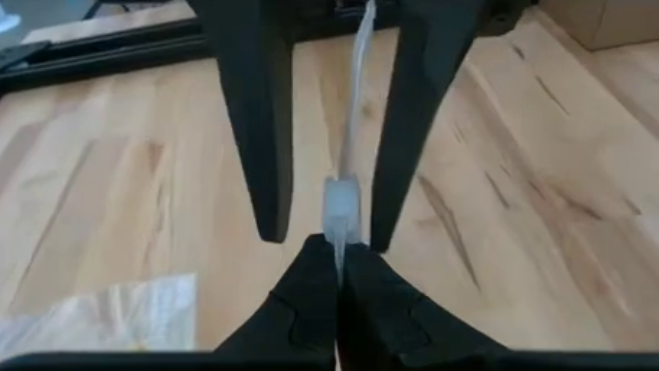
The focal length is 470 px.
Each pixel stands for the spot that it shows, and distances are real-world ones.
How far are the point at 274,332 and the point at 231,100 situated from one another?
5.6 cm

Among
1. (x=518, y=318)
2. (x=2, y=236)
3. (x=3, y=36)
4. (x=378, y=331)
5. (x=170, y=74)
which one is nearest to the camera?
(x=378, y=331)

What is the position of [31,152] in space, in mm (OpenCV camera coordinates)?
(-279, -31, 413)

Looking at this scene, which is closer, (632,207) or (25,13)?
(632,207)

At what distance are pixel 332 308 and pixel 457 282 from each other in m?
0.213

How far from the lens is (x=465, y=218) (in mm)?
301

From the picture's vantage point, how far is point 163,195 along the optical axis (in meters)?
0.347

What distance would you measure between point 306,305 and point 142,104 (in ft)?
1.416

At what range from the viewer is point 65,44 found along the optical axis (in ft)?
1.770

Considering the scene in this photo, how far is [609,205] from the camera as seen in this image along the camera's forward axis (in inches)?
11.71

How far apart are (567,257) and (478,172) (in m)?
0.082

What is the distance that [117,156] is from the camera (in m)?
0.391

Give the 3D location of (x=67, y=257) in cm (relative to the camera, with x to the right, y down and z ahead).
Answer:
(-18.3, 5.0, 31.1)

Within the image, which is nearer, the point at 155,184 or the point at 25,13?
the point at 155,184

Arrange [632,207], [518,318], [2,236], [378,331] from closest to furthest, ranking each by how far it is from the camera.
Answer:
[378,331]
[518,318]
[632,207]
[2,236]

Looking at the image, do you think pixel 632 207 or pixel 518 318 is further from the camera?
pixel 632 207

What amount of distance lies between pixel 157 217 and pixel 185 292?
0.076 m

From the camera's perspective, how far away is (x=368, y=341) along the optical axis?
7.2 cm

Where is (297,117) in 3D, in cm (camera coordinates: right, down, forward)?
(-2.8, -5.8, 40.2)

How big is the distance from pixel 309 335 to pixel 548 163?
1.016 feet

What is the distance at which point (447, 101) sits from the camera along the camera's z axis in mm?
394

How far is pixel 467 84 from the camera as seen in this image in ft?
1.341

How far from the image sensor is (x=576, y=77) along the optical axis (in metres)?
0.398
